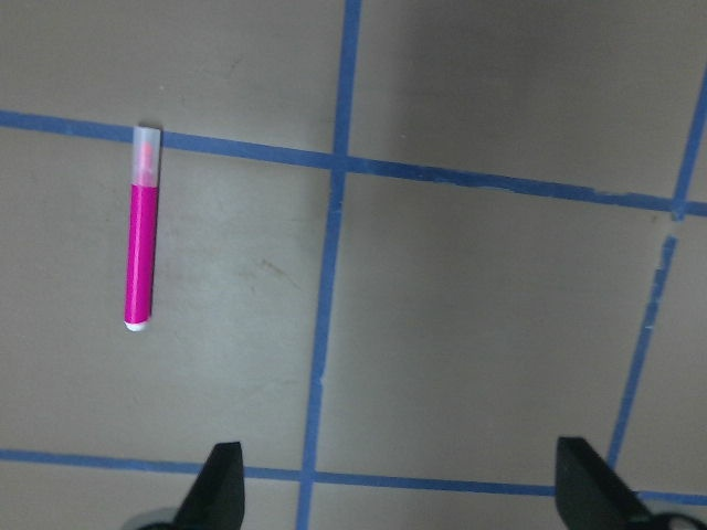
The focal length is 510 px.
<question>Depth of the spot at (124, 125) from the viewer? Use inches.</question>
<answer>12.7 in</answer>
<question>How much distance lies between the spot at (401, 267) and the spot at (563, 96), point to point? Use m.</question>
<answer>0.155 m</answer>
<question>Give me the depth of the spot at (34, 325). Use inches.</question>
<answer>13.9 in</answer>
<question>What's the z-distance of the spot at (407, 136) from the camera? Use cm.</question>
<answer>33.5 cm</answer>
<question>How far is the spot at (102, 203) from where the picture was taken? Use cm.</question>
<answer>33.3 cm</answer>
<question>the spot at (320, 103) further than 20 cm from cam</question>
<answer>Yes</answer>
